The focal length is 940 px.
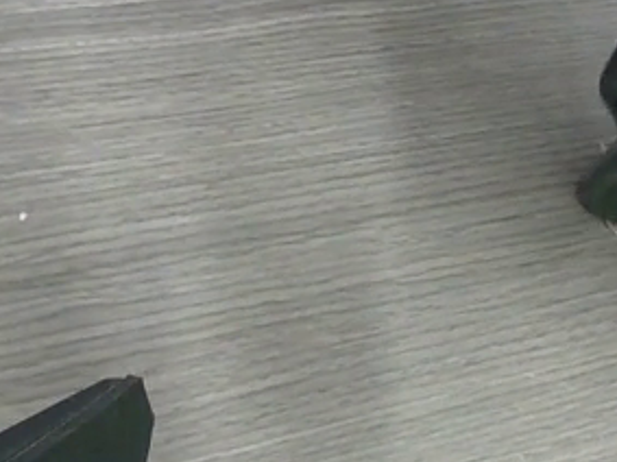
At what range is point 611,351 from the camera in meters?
0.292

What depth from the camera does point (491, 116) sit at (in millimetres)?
290

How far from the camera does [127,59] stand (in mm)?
271

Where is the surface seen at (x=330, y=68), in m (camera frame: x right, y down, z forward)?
(0.007, -0.047, 0.282)

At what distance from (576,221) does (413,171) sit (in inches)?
2.22

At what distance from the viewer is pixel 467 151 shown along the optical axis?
288 millimetres

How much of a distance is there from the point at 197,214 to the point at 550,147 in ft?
0.366

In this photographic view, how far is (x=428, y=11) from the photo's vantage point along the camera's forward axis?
28.9 centimetres

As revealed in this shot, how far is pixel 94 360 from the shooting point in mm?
264

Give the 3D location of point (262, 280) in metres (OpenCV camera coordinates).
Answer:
(-0.012, 0.014, 0.274)

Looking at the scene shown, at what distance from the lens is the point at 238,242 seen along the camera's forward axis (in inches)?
10.76

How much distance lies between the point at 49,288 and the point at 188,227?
4.0 centimetres

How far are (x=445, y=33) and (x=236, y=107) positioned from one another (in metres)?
0.069

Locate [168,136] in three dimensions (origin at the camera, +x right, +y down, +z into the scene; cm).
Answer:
(-3.8, -2.6, 27.2)

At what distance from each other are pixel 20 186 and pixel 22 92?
25 mm

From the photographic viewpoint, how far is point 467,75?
0.950 feet

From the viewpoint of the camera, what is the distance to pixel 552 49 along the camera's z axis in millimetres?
296

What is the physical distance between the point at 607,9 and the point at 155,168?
0.152 meters
